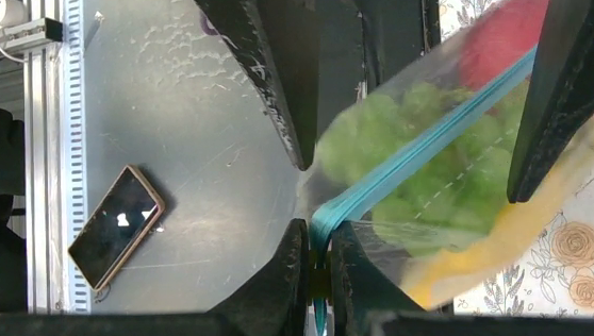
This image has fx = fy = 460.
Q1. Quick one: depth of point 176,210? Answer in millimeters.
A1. about 579 millimeters

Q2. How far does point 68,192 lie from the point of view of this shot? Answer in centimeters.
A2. about 66.2 centimeters

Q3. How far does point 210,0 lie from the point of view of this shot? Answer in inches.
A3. about 4.6 inches

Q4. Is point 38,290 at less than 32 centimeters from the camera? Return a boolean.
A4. false

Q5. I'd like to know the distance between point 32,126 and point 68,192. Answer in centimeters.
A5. about 12.6 centimeters

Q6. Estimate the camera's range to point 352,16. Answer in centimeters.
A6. about 47.9 centimeters

